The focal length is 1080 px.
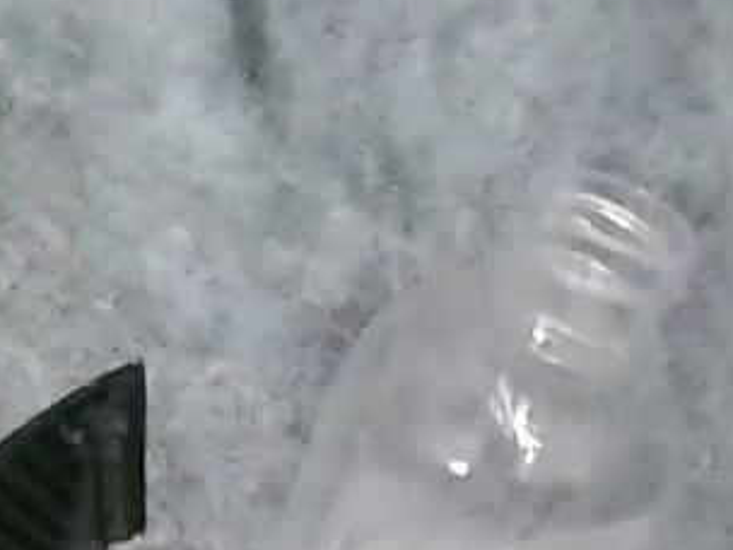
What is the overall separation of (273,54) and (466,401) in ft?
0.193

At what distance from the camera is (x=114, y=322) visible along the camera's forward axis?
157 mm

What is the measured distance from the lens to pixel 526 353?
0.156 meters

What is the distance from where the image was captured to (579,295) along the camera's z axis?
0.493ft

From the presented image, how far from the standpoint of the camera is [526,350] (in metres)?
0.156

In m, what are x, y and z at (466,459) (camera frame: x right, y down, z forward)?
(0.015, 0.027, 0.165)

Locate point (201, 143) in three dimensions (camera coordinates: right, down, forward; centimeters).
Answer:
(-2.2, -1.7, 14.0)

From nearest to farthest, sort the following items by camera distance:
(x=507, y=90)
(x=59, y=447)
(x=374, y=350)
1. (x=59, y=447)
2. (x=507, y=90)
3. (x=374, y=350)

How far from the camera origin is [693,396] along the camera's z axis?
15.8 centimetres

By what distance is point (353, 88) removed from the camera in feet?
0.445

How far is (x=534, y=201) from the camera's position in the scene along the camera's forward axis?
0.143 meters

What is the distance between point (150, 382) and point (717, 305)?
0.081m

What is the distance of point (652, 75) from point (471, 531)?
7.7 cm

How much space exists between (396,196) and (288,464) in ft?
0.163

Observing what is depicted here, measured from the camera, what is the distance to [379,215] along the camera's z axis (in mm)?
145

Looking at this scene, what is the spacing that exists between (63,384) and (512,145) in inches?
3.02

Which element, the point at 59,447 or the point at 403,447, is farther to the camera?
the point at 403,447

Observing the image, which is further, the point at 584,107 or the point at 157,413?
the point at 157,413

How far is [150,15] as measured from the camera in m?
0.132

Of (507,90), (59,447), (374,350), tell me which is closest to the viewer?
(59,447)

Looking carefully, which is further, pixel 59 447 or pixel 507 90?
pixel 507 90

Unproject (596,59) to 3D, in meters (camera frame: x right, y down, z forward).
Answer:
(0.027, -0.026, 0.133)
